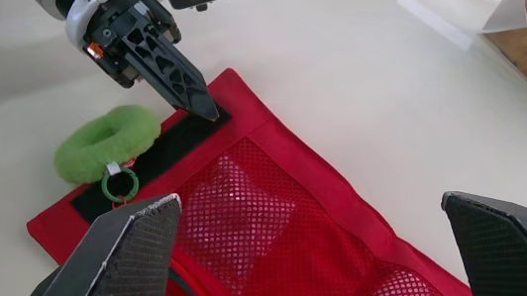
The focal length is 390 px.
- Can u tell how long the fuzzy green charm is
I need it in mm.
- About 80 millimetres.
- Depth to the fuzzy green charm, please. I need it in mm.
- Roughly 275 millimetres from the viewpoint.
